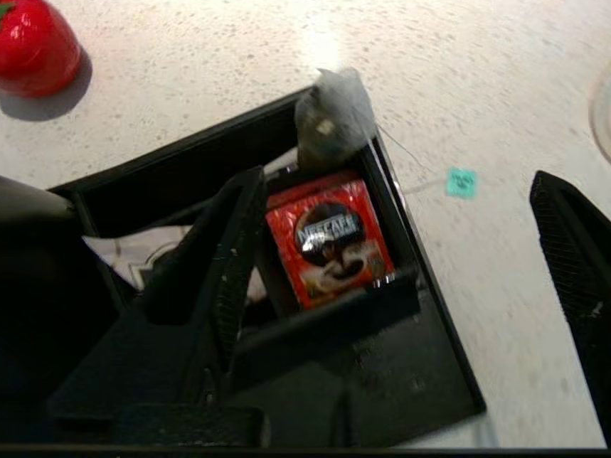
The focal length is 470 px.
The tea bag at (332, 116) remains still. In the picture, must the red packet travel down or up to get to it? up
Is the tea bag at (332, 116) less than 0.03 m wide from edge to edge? no
